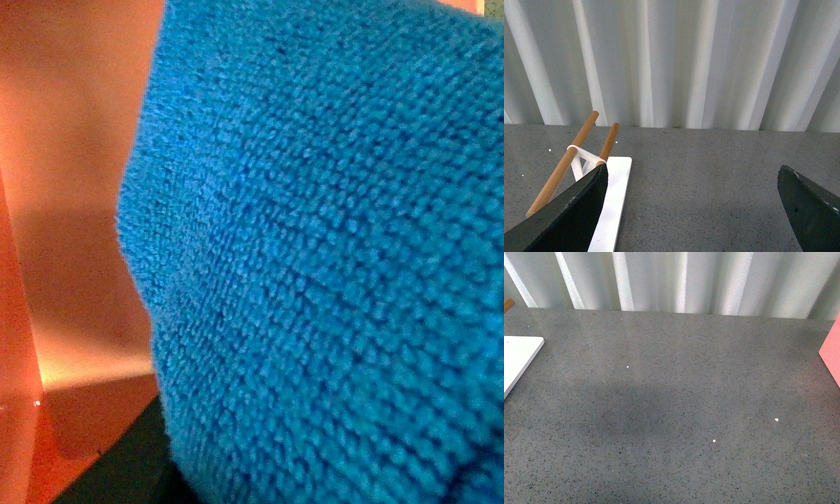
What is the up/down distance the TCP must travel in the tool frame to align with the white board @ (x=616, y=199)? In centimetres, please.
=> 25.7 centimeters down.
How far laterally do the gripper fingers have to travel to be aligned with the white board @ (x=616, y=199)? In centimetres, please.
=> 11.6 centimeters left.
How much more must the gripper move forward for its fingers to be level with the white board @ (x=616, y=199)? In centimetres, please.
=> 20.9 centimeters.
